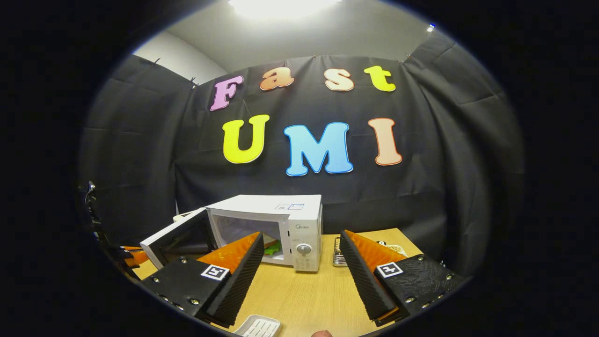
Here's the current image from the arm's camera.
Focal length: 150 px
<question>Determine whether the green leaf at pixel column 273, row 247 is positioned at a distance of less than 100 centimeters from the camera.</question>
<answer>Yep.</answer>
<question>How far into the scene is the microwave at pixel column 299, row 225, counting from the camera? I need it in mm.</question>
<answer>367</answer>
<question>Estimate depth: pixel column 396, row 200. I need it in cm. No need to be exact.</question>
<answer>67</answer>
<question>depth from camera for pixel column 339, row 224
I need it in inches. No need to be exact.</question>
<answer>28</answer>
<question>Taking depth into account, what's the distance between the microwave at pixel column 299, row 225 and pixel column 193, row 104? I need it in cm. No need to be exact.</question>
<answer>132</answer>
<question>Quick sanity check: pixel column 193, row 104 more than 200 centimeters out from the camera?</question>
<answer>Nope.</answer>
